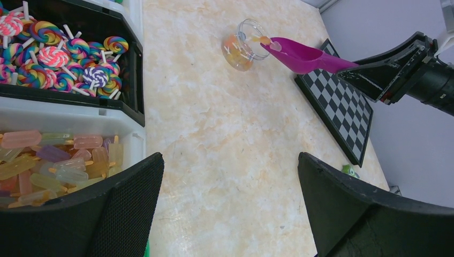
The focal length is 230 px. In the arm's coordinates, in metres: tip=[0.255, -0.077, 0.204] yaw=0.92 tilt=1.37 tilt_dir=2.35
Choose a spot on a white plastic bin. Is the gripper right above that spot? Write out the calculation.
White plastic bin: at (25, 114)
Where the gripper would land: (142, 198)
Offset right in the picture ≈ -0.127 m
Offset up in the picture ≈ 0.046 m
Picture right, in the arm's axes = (cos(yaw), sin(yaw)) = (cos(0.92), sin(0.92)) = (0.606, 0.796)
Picture up, in the arm's axes = (-sin(yaw), cos(yaw)) = (-0.796, 0.606)
Move = offset right × picture right + offset up × picture up = -0.127 × (0.606, 0.796) + 0.046 × (-0.796, 0.606) = (-0.114, -0.073) m
Target = tip + move = (0.255, -0.077) + (-0.114, -0.073) = (0.141, -0.150) m
Length of the move = √((-0.114)² + (-0.073)²) = 0.135 m
Lined up (within 0.02 m)? 0.135 ≥ 0.02, so no
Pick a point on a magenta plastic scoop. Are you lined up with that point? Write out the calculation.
Magenta plastic scoop: at (303, 58)
Where the gripper would land: (142, 198)
Offset right in the picture ≈ 0.211 m
Offset up in the picture ≈ 0.250 m
Picture right, in the arm's axes = (cos(yaw), sin(yaw)) = (cos(0.92), sin(0.92)) = (0.606, 0.796)
Picture up, in the arm's axes = (-sin(yaw), cos(yaw)) = (-0.796, 0.606)
Move = offset right × picture right + offset up × picture up = 0.211 × (0.606, 0.796) + 0.250 × (-0.796, 0.606) = (-0.071, 0.319) m
Target = tip + move = (0.255, -0.077) + (-0.071, 0.319) = (0.184, 0.242) m
Length of the move = √((-0.071)² + 0.319²) = 0.327 m
Lined up (within 0.02 m)? 0.327 ≥ 0.02, so no
